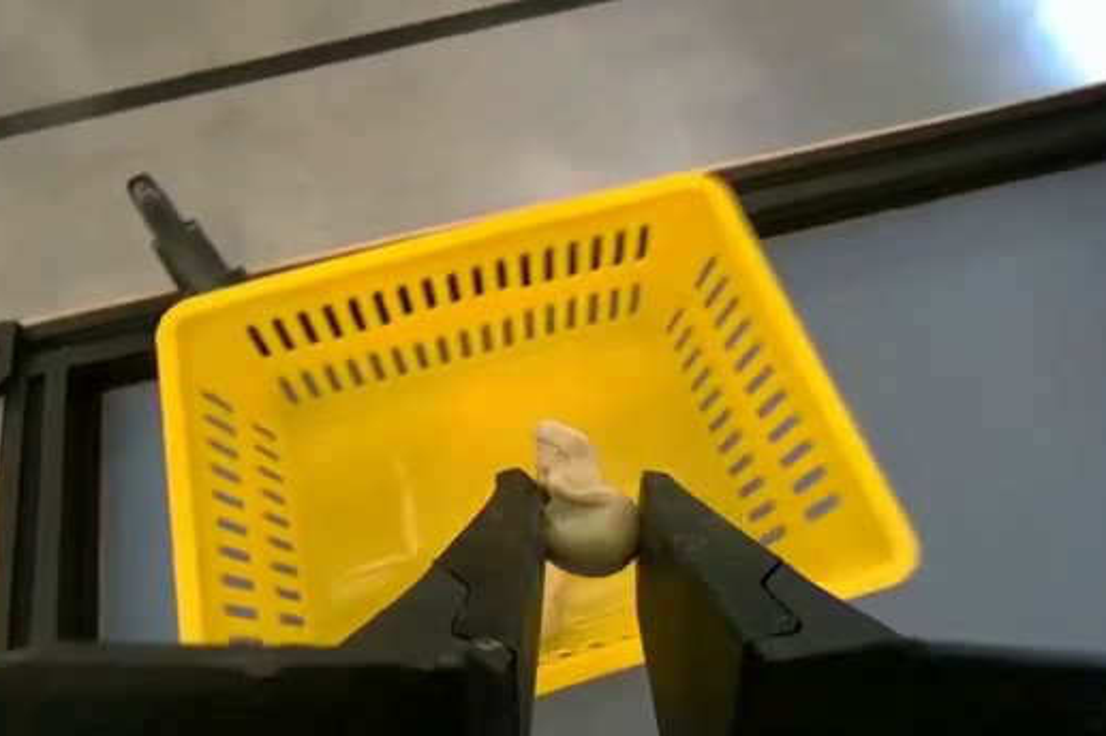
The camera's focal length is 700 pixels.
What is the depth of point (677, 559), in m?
0.076
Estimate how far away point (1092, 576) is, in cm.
19.4
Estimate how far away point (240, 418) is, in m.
0.194
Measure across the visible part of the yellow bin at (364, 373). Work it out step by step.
True size ≈ 15.6 cm
Opposite edges: (166, 442), (829, 380)
Size in pixels = √((829 - 166)² + (442 - 380)²) = 666 px
